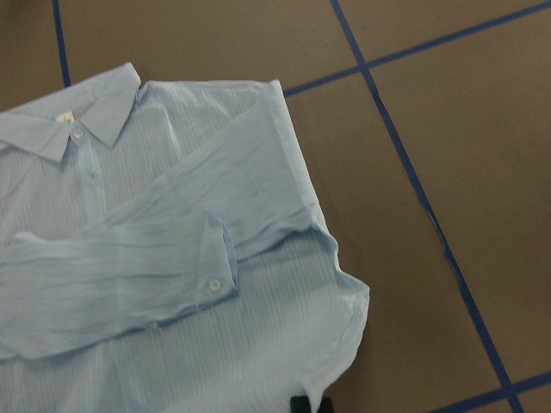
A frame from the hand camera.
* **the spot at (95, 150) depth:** 53 centimeters
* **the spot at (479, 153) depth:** 46 centimeters
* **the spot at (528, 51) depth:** 50 centimeters
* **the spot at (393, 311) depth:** 42 centimeters
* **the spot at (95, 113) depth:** 55 centimeters
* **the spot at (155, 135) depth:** 52 centimeters
